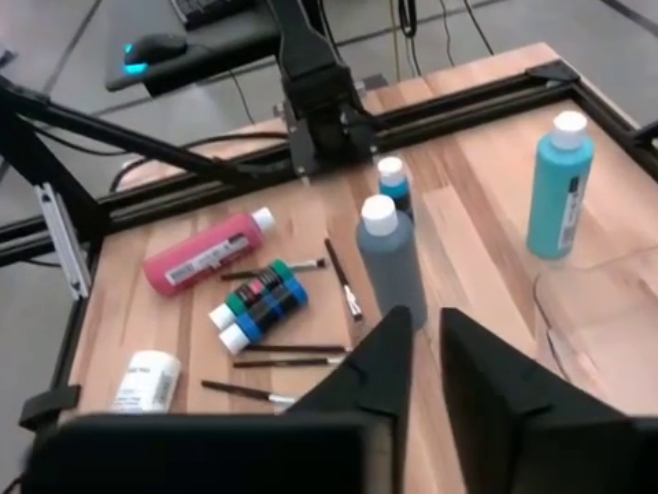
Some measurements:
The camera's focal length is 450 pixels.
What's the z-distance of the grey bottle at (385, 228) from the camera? about 35.6 cm
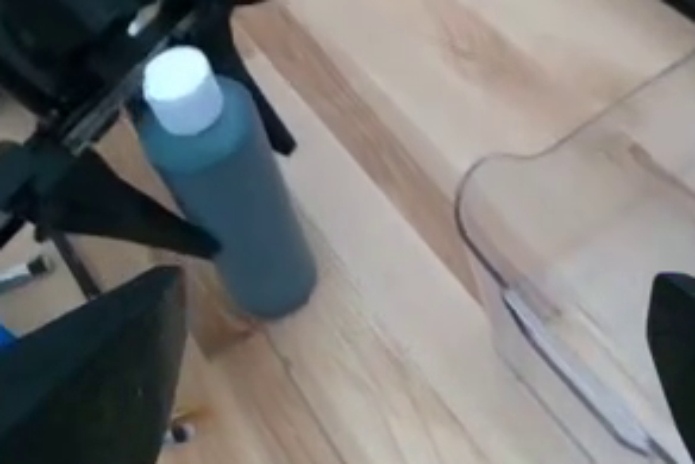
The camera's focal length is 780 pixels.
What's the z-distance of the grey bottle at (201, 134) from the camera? about 30.5 cm
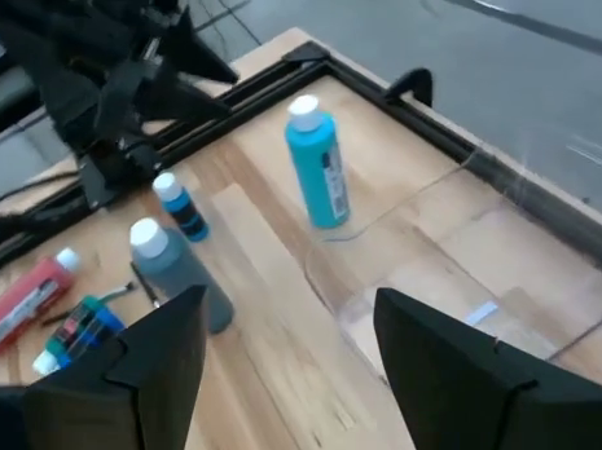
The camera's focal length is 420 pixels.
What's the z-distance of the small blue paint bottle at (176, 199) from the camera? about 49.3 cm
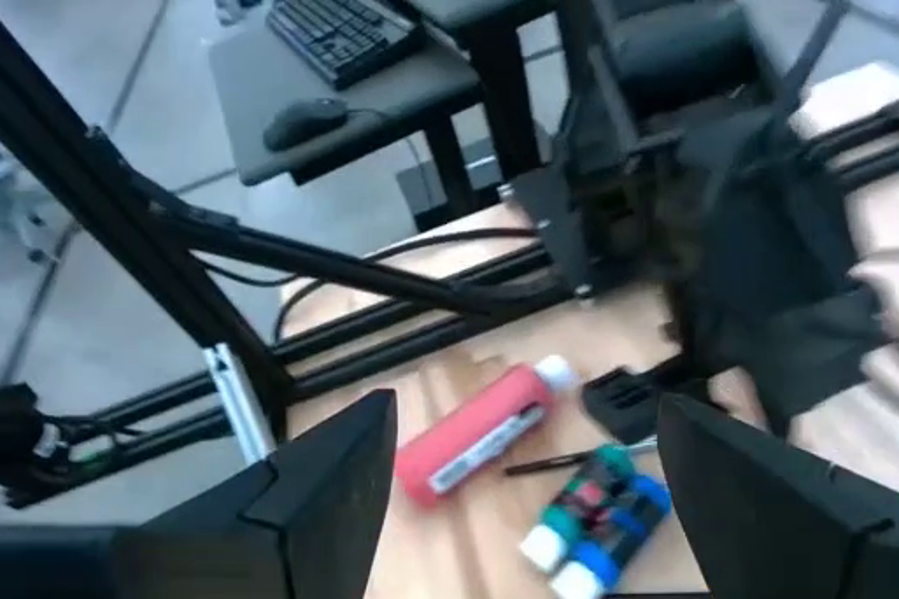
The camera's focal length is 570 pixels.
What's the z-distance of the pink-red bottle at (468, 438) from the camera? about 43.6 cm
